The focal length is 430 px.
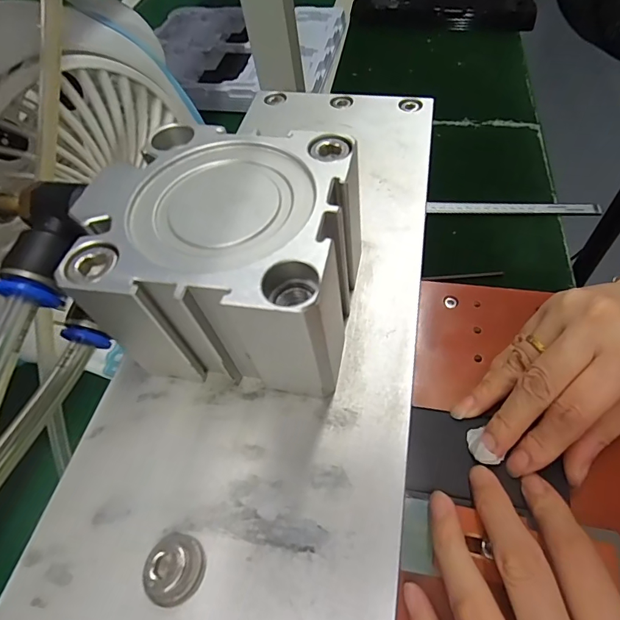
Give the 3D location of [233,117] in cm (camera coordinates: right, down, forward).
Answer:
(-10.8, -28.4, 62.7)

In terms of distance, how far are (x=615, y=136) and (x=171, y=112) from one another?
1.929ft

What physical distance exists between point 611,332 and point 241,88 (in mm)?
577

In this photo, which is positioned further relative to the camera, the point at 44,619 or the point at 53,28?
the point at 53,28

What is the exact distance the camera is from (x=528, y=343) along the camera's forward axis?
0.22 metres

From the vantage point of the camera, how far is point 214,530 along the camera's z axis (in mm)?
97

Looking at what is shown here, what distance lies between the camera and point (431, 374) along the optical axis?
0.813ft

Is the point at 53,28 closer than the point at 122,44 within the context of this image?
Yes

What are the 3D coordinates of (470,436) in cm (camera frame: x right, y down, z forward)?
(8.6, 6.6, 21.9)

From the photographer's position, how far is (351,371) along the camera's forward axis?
0.369 ft

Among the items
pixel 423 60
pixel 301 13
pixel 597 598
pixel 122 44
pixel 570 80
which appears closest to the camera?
pixel 597 598

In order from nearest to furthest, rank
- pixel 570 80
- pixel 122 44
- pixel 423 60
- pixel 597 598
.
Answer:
pixel 597 598 → pixel 122 44 → pixel 570 80 → pixel 423 60

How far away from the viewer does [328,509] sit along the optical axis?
9.6cm

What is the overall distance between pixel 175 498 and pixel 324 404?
0.128 ft

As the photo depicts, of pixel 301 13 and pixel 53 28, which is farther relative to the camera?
pixel 301 13

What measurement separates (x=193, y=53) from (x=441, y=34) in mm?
411

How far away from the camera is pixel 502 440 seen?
20.7 cm

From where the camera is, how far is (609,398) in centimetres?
18.0

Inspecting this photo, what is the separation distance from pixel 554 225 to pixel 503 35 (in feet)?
1.51

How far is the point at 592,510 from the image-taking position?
0.21m

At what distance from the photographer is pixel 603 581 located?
159 mm

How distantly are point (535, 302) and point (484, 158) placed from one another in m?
0.34

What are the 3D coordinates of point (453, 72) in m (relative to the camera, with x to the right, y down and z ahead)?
(0.225, -0.368, 0.619)
